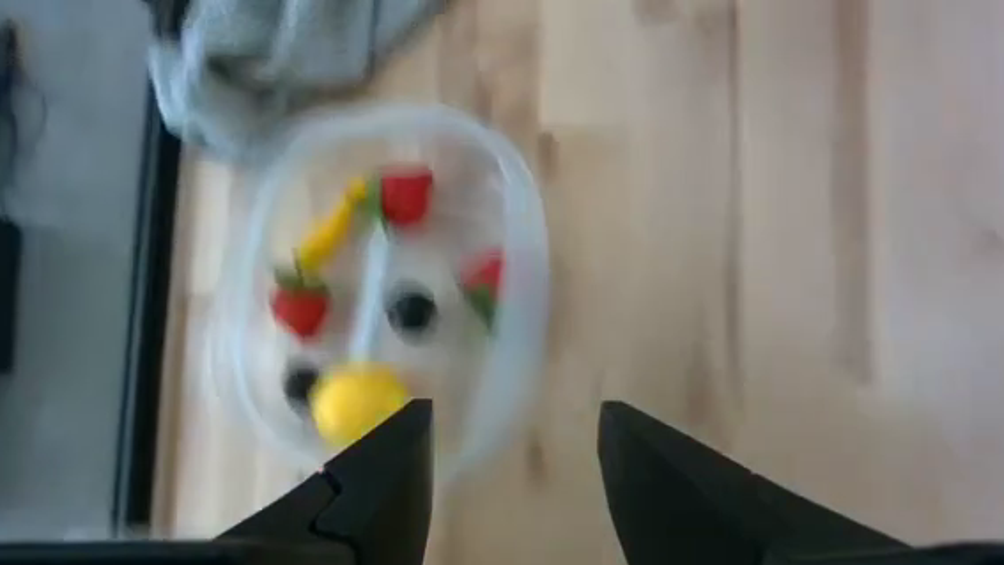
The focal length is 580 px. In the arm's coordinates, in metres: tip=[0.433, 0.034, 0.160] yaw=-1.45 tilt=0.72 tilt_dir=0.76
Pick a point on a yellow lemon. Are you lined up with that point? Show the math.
Yellow lemon: pixel (358, 401)
Spot straight below the gripper: (670, 436)
Error right in the picture: about -0.141 m
Error up in the picture: about 0.019 m
Picture right, in the arm's axes = (cos(yaw), sin(yaw)) = (cos(-1.45), sin(-1.45)) = (0.121, -0.993)
Picture up, in the arm's axes = (-sin(yaw), cos(yaw)) = (0.993, 0.121)
Move = error right * picture right + error up * picture up = -0.141 * (0.121, -0.993) + 0.019 * (0.993, 0.121) = (0.002, 0.142) m
Goal = tip + move = (0.433, 0.034) + (0.002, 0.142) = (0.435, 0.176) m
Length of the move = sqrt(0.002^2 + 0.142^2) = 0.142 m
Lined up (within 0.02 m)? 0.142 >= 0.02, so no
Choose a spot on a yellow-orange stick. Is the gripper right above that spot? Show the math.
Yellow-orange stick: pixel (330, 224)
Spot straight below the gripper: (670, 436)
Error right in the picture: about -0.167 m
Error up in the picture: about 0.120 m
Picture right, in the arm's axes = (cos(yaw), sin(yaw)) = (cos(-1.45), sin(-1.45)) = (0.121, -0.993)
Picture up, in the arm's axes = (-sin(yaw), cos(yaw)) = (0.993, 0.121)
Move = error right * picture right + error up * picture up = -0.167 * (0.121, -0.993) + 0.120 * (0.993, 0.121) = (0.099, 0.180) m
Goal = tip + move = (0.433, 0.034) + (0.099, 0.180) = (0.532, 0.214) m
Length of the move = sqrt(0.099^2 + 0.180^2) = 0.205 m
Lined up (within 0.02 m)? 0.205 >= 0.02, so no
